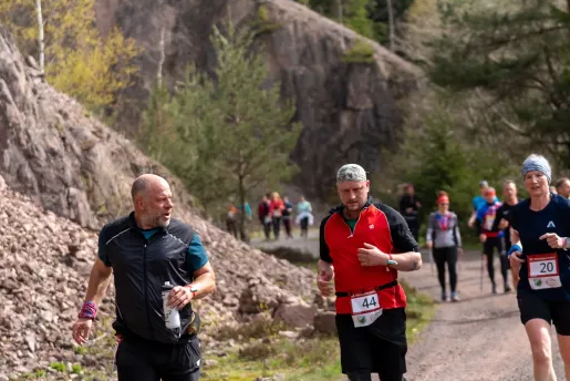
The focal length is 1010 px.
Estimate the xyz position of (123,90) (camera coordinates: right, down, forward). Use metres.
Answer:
(-9.43, -5.85, 58.88)

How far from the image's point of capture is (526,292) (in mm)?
7364

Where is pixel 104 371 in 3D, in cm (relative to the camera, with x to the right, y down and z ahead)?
(-205, 206, 1147)

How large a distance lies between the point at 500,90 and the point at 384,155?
1322 centimetres

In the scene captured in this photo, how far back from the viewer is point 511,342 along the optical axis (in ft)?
41.9

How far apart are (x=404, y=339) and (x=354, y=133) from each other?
5584 cm

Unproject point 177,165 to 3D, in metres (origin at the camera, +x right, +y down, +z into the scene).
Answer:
(-3.22, -0.75, 30.25)

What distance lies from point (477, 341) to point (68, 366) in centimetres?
530

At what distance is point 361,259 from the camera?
6.64 meters

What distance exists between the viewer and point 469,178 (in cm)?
3574

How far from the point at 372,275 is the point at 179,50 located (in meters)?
58.1

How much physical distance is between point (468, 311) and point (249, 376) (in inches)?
232

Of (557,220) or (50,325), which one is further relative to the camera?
(50,325)

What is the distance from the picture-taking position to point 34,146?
17.1m

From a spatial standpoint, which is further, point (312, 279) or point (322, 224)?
point (312, 279)

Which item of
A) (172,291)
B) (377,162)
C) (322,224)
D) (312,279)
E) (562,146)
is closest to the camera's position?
(172,291)

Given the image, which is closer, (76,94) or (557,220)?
(557,220)

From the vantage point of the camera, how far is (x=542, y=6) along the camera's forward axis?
3618 centimetres

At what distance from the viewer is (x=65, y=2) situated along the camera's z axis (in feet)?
113

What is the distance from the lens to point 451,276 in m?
17.9

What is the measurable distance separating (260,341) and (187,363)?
805 cm

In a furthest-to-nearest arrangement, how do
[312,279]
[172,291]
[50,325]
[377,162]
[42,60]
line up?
[377,162] > [42,60] > [312,279] > [50,325] > [172,291]

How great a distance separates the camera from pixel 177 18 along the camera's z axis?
212 feet
